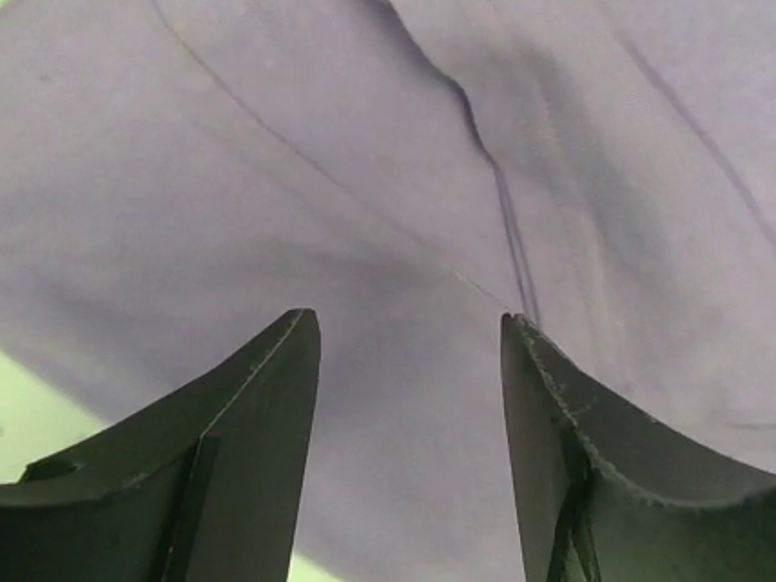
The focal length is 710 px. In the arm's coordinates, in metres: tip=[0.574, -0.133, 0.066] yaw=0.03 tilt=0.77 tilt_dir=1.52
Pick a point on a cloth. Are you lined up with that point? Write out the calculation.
Cloth: at (412, 55)
Spot straight below the gripper: (401, 289)
Error right in the image: about 0.003 m
Error up in the image: about 0.062 m
Image right, in the arm's axes = (cos(yaw), sin(yaw)) = (cos(0.03), sin(0.03)) = (1.000, 0.030)
Image up, in the arm's axes = (-sin(yaw), cos(yaw)) = (-0.030, 1.000)
Move = error right * image right + error up * image up = 0.003 * (1.000, 0.030) + 0.062 * (-0.030, 1.000) = (0.001, 0.062) m
Goal = tip + move = (0.574, -0.133) + (0.001, 0.062) = (0.575, -0.071) m
Length of the move = sqrt(0.001^2 + 0.062^2) = 0.062 m
Lined up (within 0.02 m)? 0.062 >= 0.02, so no
